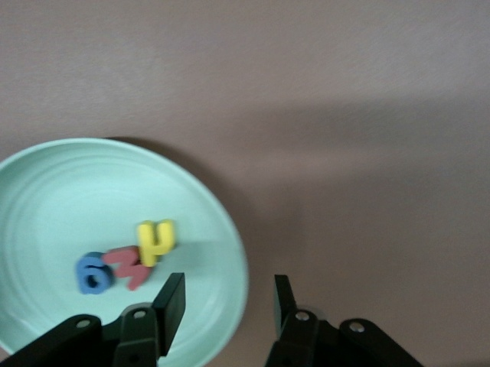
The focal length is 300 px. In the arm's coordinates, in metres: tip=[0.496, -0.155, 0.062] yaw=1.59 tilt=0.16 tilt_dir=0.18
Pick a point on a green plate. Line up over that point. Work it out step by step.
Green plate: pixel (77, 196)
Where the gripper would land: (231, 259)
Gap right in the image ≈ -0.111 m
Gap up in the image ≈ 0.043 m
Image right, in the arm's axes = (cos(yaw), sin(yaw)) = (cos(1.59), sin(1.59)) = (-0.019, 1.000)
Image up, in the arm's axes = (-sin(yaw), cos(yaw)) = (-1.000, -0.019)
Move = gap right × image right + gap up × image up = -0.111 × (-0.019, 1.000) + 0.043 × (-1.000, -0.019) = (-0.041, -0.112) m
New position = tip + move = (0.496, -0.155) + (-0.041, -0.112) = (0.455, -0.267) m
Length of the move = √((-0.041)² + (-0.112)²) = 0.119 m
Lined up before moving (within 0.02 m)? 0.119 ≥ 0.02, so no
